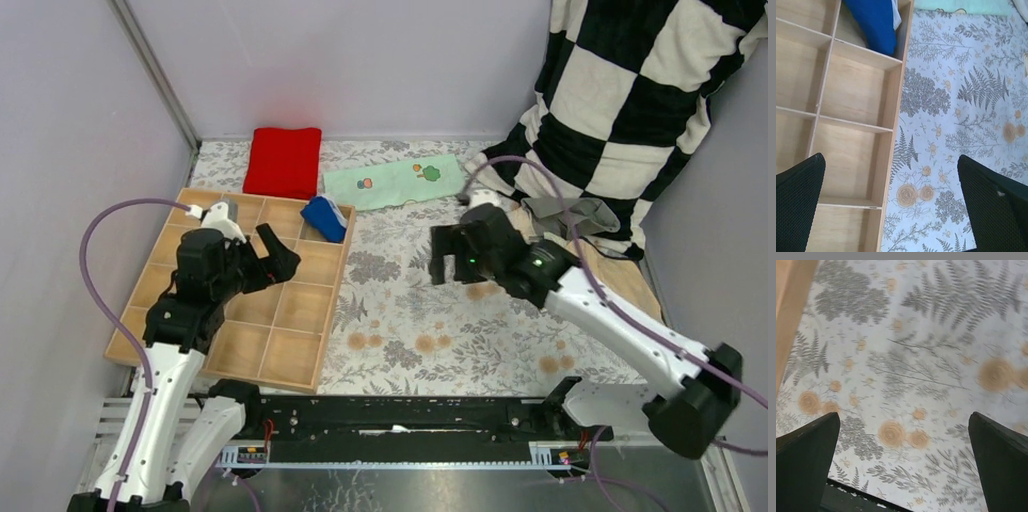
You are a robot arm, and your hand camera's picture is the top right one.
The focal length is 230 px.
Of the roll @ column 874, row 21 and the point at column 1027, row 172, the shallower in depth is the roll @ column 874, row 21.
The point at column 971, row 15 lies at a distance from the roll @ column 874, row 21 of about 0.278 m.
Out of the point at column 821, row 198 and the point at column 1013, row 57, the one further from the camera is the point at column 1013, row 57.
